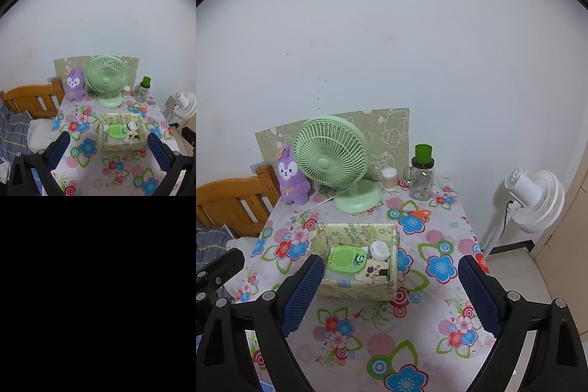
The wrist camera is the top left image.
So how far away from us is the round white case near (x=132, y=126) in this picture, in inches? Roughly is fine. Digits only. 17
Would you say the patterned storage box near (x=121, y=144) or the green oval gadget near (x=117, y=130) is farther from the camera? green oval gadget
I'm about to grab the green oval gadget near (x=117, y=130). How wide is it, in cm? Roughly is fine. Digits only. 9
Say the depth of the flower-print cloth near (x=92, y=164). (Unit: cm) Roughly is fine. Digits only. 34
